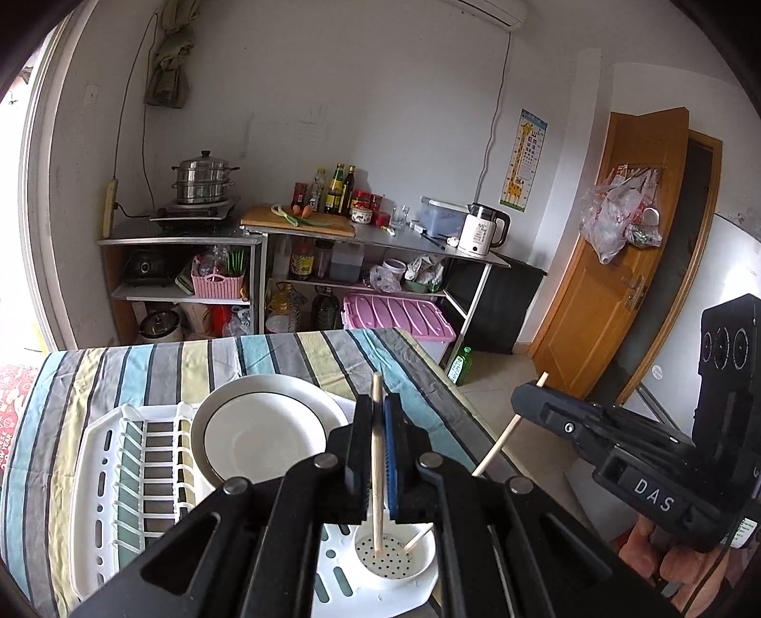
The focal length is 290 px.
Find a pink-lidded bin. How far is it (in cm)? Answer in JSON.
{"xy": [421, 318], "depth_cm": 148.7}
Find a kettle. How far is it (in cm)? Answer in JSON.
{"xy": [476, 239], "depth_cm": 121.4}
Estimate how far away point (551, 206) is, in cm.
163.4
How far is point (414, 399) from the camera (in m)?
0.439
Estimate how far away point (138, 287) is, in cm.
96.5
